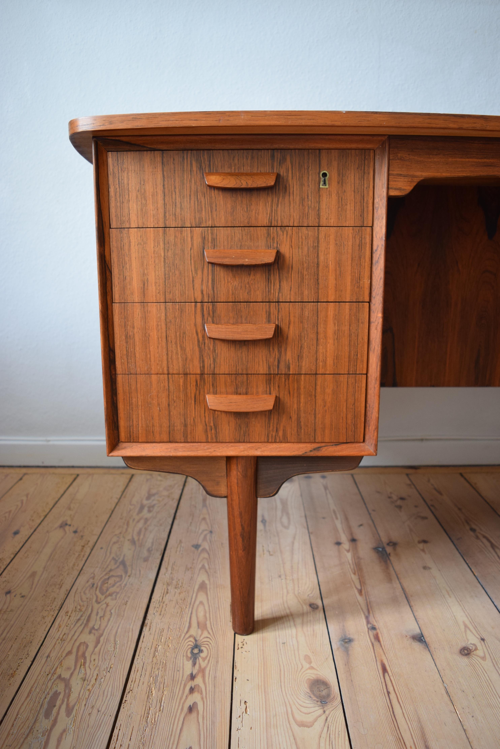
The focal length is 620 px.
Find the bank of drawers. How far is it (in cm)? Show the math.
Pixel: (236, 296)
Opposite edges: (238, 152), (243, 440)
Apparent span = sqrt((243 - 238)**2 + (440 - 152)**2) = 288 px
Real span ~ 40.5 cm
Distance = focal length * real span / apparent span = 620 * 40.5 / 288 = 87.2 cm
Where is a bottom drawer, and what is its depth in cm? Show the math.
Pixel: (205, 424)
Opposite edges: (119, 408), (362, 408)
Apparent span = 362 - 119 = 243 px
Real span ~ 35.4 cm
Distance = focal length * real span / apparent span = 620 * 35.4 / 243 = 90.3 cm
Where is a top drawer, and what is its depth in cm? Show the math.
Pixel: (209, 205)
Opposite edges: (110, 189), (371, 189)
Apparent span = 371 - 110 = 261 px
Real span ~ 35.8 cm
Distance = focal length * real span / apparent span = 620 * 35.8 / 261 = 85.0 cm
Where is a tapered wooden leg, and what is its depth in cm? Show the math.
Pixel: (242, 539)
Opposite edges: (240, 458), (244, 634)
Apparent span = sqrt((244 - 240)**2 + (634 - 458)**2) = 176 px
Real span ~ 26.7 cm
Distance = focal length * real span / apparent span = 620 * 26.7 / 176 = 94.1 cm
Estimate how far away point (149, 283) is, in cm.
86.9
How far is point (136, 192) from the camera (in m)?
0.850
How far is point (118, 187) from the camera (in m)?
0.850
